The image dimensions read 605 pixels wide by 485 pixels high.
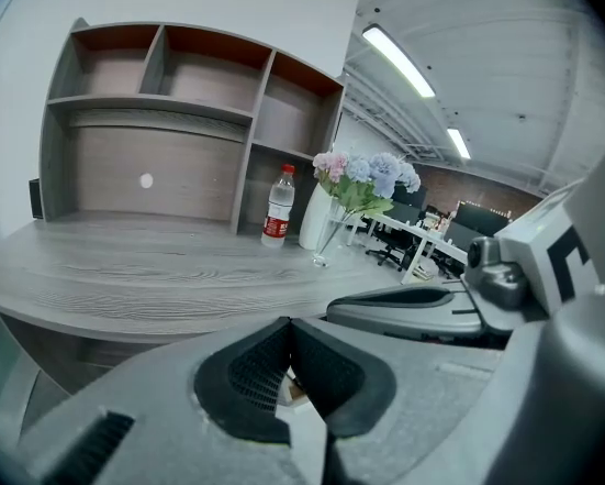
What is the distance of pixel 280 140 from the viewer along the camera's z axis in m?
0.52

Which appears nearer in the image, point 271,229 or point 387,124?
point 271,229

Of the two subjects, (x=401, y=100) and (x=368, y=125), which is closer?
(x=401, y=100)

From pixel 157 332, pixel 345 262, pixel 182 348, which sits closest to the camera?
pixel 182 348

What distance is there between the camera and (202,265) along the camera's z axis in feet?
0.97

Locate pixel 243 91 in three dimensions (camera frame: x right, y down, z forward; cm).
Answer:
(-18.2, -48.3, 39.7)

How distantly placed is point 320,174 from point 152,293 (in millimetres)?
472

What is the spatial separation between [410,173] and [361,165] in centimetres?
12.0

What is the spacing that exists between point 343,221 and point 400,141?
509.3 cm

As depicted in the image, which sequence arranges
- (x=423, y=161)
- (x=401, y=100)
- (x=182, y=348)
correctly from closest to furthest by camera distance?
1. (x=182, y=348)
2. (x=401, y=100)
3. (x=423, y=161)

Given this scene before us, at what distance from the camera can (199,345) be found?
6.2cm

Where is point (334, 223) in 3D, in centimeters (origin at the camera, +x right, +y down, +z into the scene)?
(8.0, -4.7, 41.2)

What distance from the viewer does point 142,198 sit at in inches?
15.37

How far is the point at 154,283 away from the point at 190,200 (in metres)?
0.36

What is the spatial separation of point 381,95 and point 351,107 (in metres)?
0.79

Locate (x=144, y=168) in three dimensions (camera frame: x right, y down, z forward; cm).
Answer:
(-48.5, -22.8, 35.9)

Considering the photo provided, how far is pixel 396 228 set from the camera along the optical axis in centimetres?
219.4

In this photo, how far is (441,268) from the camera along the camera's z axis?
275.2cm

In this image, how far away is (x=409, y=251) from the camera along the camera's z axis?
274.2 cm

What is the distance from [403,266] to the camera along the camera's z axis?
8.872 ft

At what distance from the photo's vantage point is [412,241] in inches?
99.44

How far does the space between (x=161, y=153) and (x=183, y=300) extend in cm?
46.9
